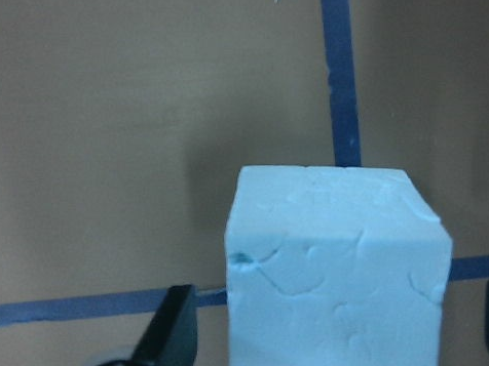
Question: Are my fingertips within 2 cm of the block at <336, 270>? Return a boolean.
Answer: false

